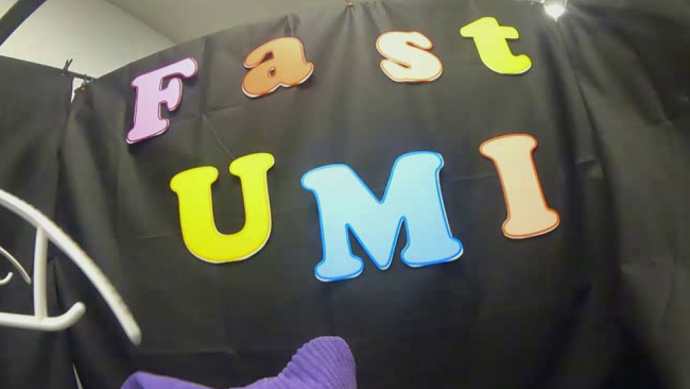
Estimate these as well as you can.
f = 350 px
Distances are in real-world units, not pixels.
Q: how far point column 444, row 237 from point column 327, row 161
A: 0.319 metres
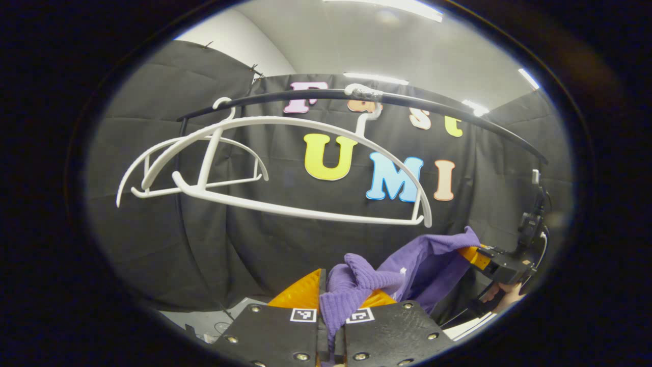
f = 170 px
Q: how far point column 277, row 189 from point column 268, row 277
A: 0.772 metres
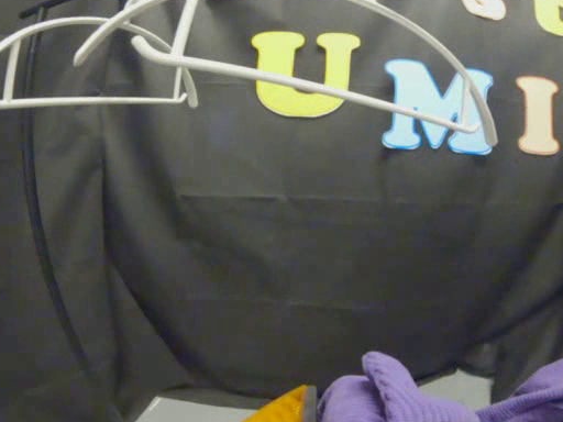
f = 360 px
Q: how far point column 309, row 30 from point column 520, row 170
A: 0.875 metres
